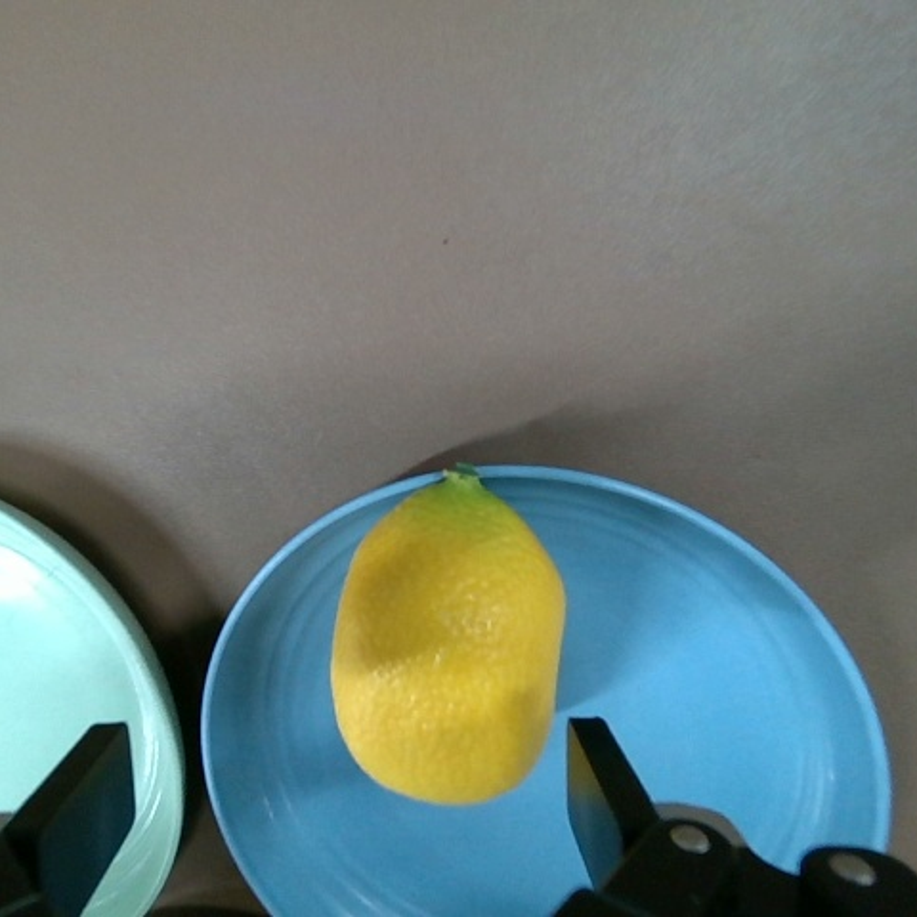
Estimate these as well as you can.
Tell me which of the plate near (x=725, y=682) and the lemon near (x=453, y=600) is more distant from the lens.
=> the plate
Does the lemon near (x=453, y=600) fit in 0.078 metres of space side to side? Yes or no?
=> yes
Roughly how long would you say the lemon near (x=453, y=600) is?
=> 3.3 inches
